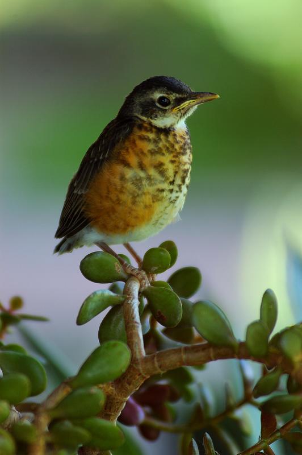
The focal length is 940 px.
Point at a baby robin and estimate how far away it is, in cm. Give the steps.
Position in the image: (133, 170)
Endpoints: (68, 252), (185, 85)
Size in the image = sqrt((185 - 68)^2 + (252 - 85)^2) = 204 px
True size ≈ 12.5 cm
Distance = focal length * true size / size in the image = 940 * 12.5 / 204 = 57.6 cm
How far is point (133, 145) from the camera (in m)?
0.567
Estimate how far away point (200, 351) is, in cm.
35.6
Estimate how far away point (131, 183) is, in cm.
55.4
